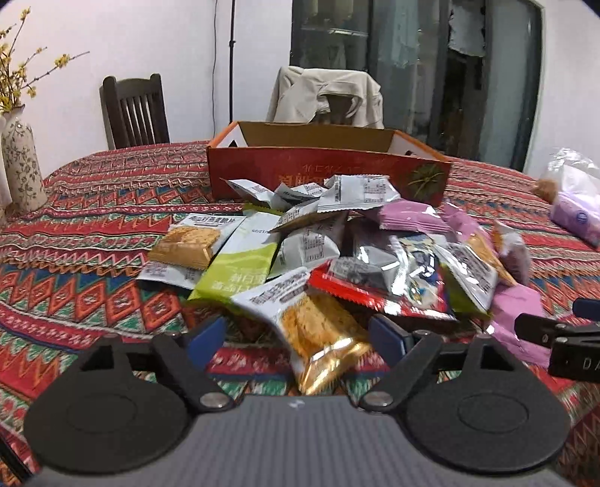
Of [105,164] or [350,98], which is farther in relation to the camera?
[350,98]

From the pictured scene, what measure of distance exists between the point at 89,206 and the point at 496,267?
1.670 ft

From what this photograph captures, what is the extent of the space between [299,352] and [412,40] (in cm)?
270.8

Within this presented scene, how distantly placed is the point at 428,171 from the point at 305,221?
0.218 m

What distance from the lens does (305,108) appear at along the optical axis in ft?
3.830

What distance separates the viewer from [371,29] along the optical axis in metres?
1.512

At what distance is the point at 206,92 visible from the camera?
1.445 meters

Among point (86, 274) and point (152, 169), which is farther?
point (152, 169)

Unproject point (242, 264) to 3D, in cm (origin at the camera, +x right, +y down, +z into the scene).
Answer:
(-4.1, 1.1, 20.6)

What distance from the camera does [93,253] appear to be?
235 mm

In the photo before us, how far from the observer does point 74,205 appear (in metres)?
0.334

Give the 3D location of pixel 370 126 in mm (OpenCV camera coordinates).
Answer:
(345, -588, 1210)

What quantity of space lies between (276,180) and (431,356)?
29.6cm

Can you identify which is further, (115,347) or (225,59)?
(225,59)

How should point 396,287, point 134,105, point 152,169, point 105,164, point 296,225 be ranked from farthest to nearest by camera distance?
point 134,105 → point 105,164 → point 152,169 → point 296,225 → point 396,287

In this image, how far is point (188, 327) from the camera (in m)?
0.177

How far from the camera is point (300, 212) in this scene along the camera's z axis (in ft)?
0.738

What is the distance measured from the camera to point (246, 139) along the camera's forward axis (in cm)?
51.4

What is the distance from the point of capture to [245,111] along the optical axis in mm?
1664

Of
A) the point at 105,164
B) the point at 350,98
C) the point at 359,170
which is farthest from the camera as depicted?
the point at 350,98

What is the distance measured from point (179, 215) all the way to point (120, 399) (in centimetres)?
28.7

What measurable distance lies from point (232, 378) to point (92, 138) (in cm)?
84.6

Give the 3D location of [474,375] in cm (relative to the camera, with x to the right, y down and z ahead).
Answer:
(4.8, 3.4, 5.9)
